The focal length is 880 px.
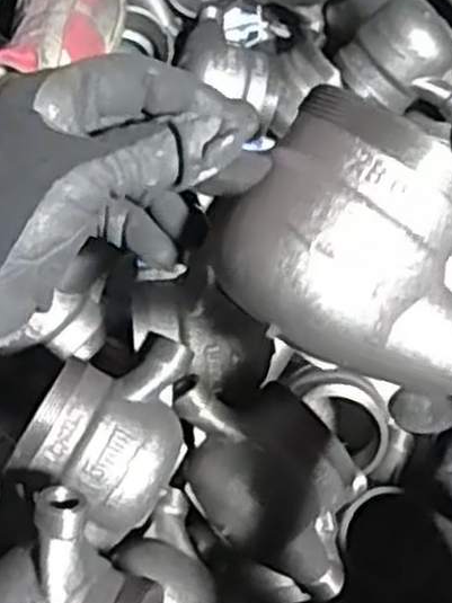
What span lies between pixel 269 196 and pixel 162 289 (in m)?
0.240

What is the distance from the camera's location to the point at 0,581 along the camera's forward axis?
0.416 m

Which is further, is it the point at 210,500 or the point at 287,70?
the point at 287,70

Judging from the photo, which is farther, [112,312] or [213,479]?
[112,312]

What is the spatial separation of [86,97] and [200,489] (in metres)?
0.277

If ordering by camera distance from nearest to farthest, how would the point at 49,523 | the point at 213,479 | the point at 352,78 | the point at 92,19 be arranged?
the point at 49,523, the point at 213,479, the point at 92,19, the point at 352,78

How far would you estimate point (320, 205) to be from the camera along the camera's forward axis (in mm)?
290

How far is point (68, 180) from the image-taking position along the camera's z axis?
0.919ft

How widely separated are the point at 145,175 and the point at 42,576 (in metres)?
0.213

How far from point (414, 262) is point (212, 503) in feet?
0.841

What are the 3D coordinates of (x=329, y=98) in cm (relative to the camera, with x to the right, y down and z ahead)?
(3.7, -7.3, 31.8)

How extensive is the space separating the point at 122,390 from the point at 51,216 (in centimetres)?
21.8

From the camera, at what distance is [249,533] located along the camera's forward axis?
20.08 inches

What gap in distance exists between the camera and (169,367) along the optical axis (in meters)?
0.499

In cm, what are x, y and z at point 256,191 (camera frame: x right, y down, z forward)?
(1.0, -3.8, 30.4)

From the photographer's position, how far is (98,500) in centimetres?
46.2

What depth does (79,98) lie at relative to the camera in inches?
11.98

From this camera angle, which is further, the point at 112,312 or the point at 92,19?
the point at 92,19

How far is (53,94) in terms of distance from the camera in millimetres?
299

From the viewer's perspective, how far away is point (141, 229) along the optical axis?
13.74 inches

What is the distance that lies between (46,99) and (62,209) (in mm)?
45

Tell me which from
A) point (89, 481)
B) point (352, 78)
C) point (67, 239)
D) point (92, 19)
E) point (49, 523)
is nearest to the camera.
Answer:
point (67, 239)

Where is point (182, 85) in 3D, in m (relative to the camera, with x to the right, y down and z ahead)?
(-0.016, -0.080, 0.322)
